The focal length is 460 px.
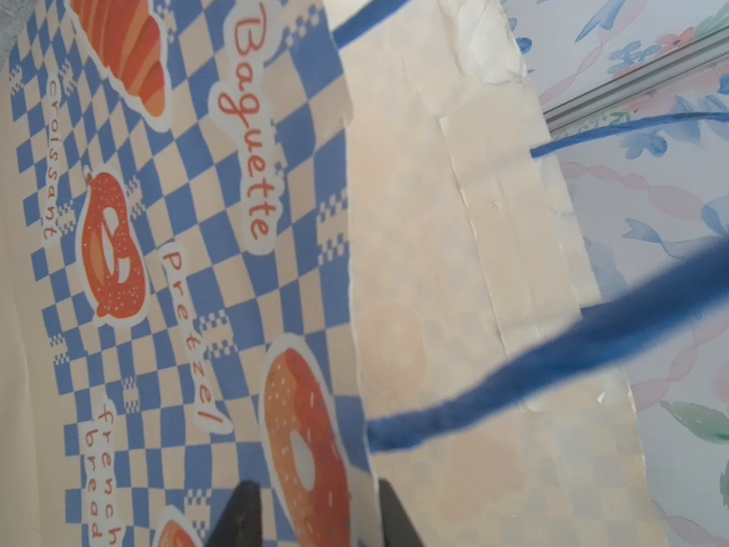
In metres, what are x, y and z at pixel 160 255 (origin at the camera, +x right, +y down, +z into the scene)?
(-0.061, -0.005, 0.132)

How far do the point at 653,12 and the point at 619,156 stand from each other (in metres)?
0.245

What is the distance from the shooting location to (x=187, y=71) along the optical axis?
0.360 ft

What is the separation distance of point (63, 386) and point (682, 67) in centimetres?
98.3

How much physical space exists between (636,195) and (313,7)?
3.036 feet

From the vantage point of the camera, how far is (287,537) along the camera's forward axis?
100 mm

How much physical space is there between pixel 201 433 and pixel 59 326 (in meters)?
0.101

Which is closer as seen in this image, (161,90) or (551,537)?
(161,90)

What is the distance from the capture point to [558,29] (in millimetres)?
700

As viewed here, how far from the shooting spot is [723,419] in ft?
2.536

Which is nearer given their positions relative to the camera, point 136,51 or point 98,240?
point 136,51

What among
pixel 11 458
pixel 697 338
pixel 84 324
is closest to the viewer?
pixel 84 324

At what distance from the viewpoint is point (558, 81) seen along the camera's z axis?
0.836m

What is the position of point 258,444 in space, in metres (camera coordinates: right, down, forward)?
(-0.026, 0.037, 0.110)

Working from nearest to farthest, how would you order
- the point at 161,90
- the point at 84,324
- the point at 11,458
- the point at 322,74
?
the point at 322,74, the point at 161,90, the point at 84,324, the point at 11,458

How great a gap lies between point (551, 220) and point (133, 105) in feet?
0.607

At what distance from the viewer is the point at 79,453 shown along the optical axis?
184 mm

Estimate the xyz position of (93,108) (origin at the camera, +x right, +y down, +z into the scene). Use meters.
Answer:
(-0.093, -0.053, 0.145)

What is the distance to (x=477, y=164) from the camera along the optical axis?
235mm

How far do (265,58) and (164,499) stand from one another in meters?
0.132

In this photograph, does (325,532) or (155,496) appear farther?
(155,496)

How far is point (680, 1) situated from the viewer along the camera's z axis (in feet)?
2.270

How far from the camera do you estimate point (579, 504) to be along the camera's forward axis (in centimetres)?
22.2
